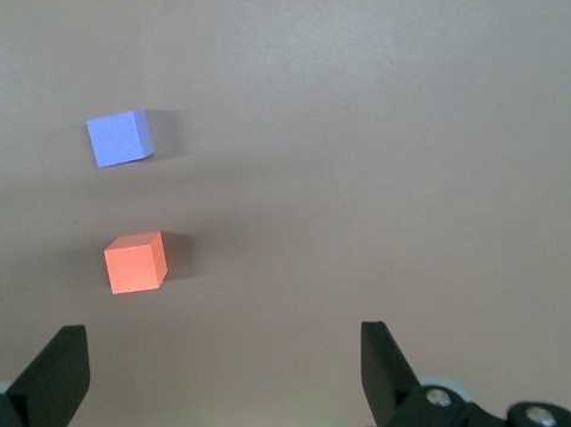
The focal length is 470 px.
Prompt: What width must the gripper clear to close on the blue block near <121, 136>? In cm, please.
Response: 7.2 cm

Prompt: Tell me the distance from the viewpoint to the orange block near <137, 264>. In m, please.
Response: 0.606 m or so.

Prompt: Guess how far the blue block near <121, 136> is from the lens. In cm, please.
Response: 57.0 cm from the camera.

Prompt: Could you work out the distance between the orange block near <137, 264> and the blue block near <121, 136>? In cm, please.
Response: Best guess: 17.0 cm.

